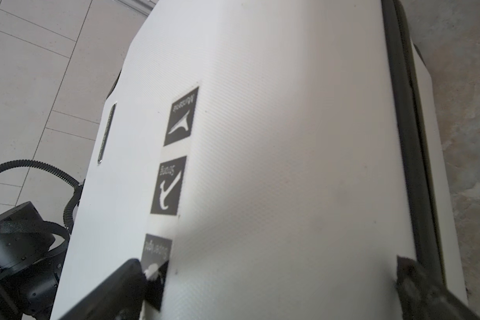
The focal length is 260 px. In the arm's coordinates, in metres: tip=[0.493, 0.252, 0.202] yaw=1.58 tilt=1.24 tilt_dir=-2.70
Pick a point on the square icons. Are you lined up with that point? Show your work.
Square icons: pixel (179, 115)
Spot straight below the gripper: (454, 287)
Gap right in the picture ≈ -0.015 m
Gap up in the picture ≈ 0.059 m
Picture right, in the arm's axes = (cos(yaw), sin(yaw)) = (cos(1.58), sin(1.58)) = (-0.009, 1.000)
Picture up, in the arm's axes = (-sin(yaw), cos(yaw)) = (-1.000, -0.009)
Move = gap right × picture right + gap up × picture up = -0.015 × (-0.009, 1.000) + 0.059 × (-1.000, -0.009) = (-0.059, -0.016) m
New position = tip + move = (0.493, 0.252) + (-0.059, -0.016) = (0.434, 0.236) m
Distance to move = √((-0.059)² + (-0.016)²) = 0.061 m
Lined up (within 0.02 m)? 0.061 ≥ 0.02, so no
